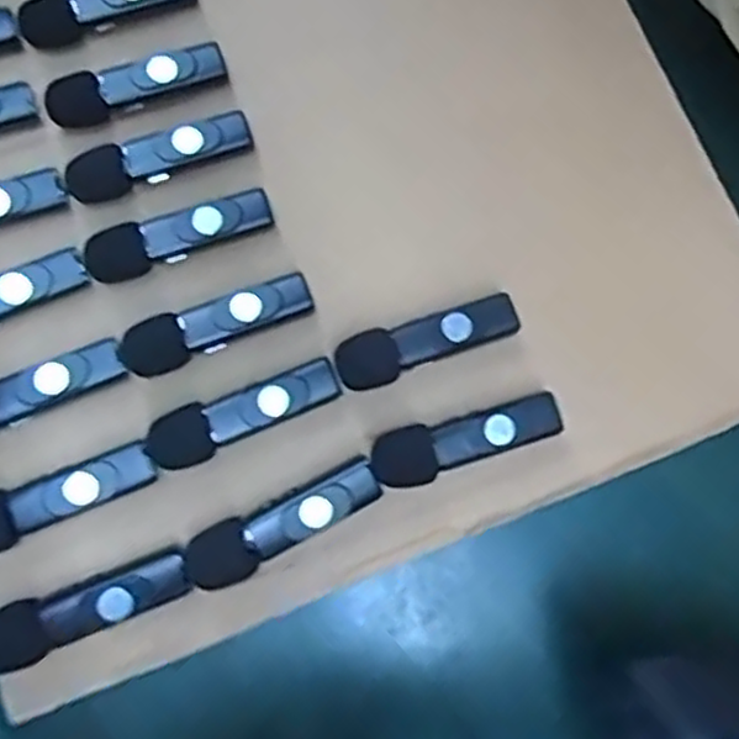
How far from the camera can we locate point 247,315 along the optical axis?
0.287 metres

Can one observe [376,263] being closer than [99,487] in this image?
No

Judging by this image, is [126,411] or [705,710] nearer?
[705,710]

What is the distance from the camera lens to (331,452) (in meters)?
0.302

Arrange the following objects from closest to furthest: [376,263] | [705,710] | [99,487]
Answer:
1. [705,710]
2. [99,487]
3. [376,263]

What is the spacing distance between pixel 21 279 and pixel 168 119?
0.263 feet

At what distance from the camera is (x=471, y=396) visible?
30.3 cm

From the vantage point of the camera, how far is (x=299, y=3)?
30.2 centimetres

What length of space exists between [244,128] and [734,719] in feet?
0.771

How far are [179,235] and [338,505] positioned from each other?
0.107 meters

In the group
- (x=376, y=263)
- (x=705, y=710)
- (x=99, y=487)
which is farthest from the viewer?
(x=376, y=263)

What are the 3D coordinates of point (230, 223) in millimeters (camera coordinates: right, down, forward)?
(-49, -52, 291)

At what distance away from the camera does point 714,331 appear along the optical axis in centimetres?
30.7

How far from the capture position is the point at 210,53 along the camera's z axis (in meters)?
0.300

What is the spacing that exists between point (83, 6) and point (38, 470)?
0.558 ft

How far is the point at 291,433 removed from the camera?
0.299 metres

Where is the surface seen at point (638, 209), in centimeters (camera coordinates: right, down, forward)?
(10.4, -6.2, 31.2)

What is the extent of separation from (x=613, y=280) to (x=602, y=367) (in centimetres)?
3.3

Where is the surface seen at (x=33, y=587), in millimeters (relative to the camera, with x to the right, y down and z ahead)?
(-108, 69, 289)

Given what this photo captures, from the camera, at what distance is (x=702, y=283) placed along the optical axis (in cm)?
30.9

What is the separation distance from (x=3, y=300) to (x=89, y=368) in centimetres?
3.7

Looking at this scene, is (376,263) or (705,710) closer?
(705,710)

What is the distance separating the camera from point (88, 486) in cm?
28.0
